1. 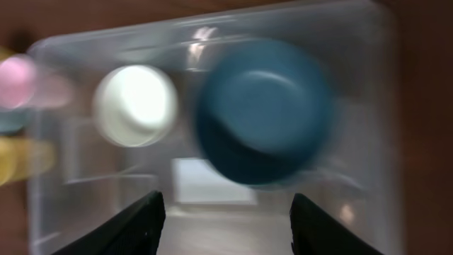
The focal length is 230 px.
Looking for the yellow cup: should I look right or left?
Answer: left
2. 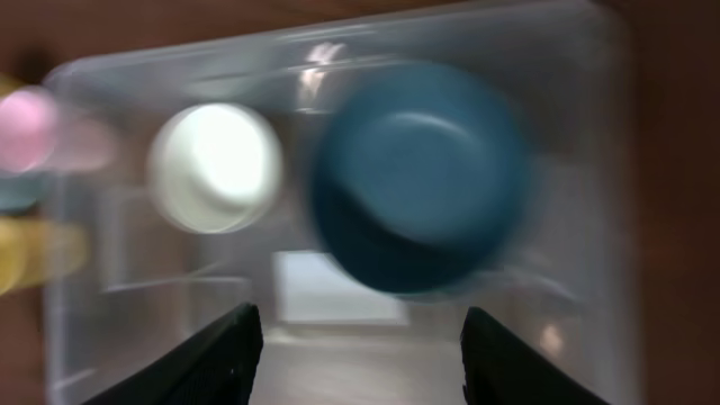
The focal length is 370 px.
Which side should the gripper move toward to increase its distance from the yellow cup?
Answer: right
